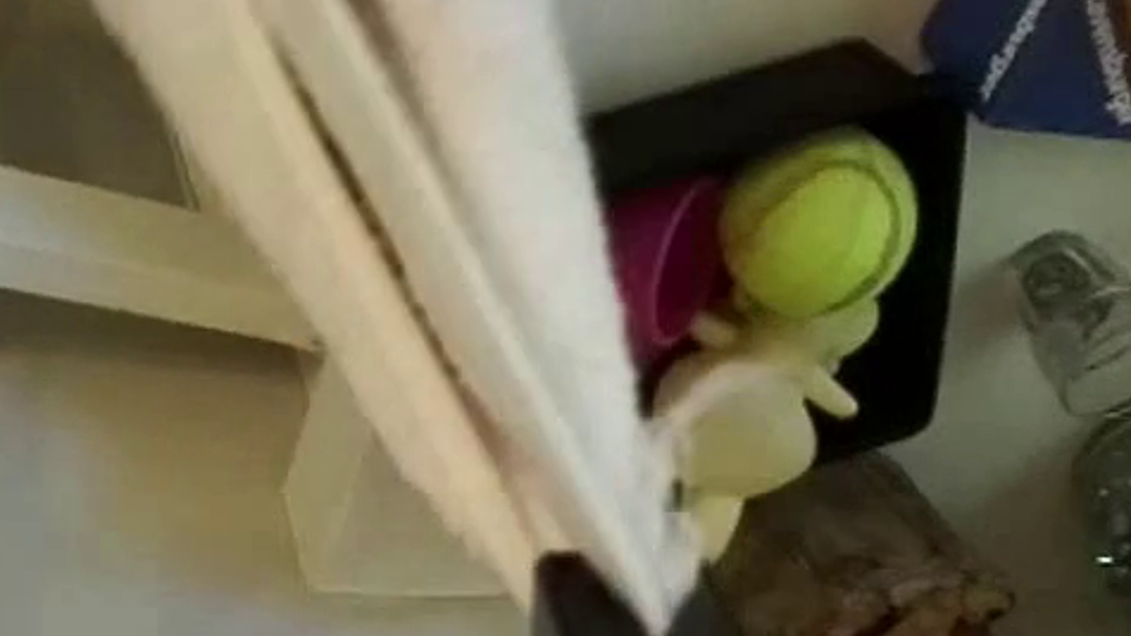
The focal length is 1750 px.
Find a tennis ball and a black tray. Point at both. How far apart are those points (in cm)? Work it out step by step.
Tennis ball: at (822, 217), depth ~ 54.3 cm
Black tray: at (684, 134), depth ~ 55.0 cm
Offset in the image plane ~ 4.9 cm
Depth offset = 55.0 - 54.3 = 0.7 cm
Straight-line distance = sqrt(offset in the image plane**2 + depth offset**2) = sqrt(4.9**2 + 0.7**2) = 4.9 cm
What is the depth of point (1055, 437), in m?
0.744
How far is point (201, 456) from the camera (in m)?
0.787
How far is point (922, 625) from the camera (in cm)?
65.7
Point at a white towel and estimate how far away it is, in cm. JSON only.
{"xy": [515, 444], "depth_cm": 16.7}
